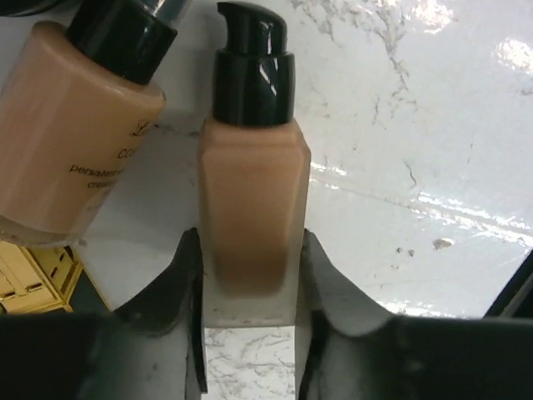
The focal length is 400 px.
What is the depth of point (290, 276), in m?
0.13
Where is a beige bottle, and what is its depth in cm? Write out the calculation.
Position in the image: (253, 150)
Edges: (198, 164), (308, 164)
Apparent span = 308 - 198 = 110 px
Real span ~ 3.1 cm
Distance = focal length * real span / apparent span = 400 * 3.1 / 110 = 11.3 cm
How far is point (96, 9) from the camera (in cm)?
8.8
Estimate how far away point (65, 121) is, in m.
0.09
